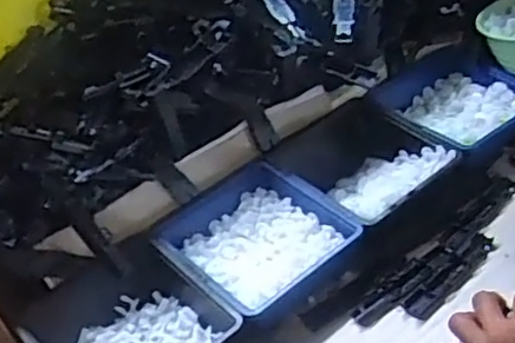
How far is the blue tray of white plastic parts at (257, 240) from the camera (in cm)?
71.4
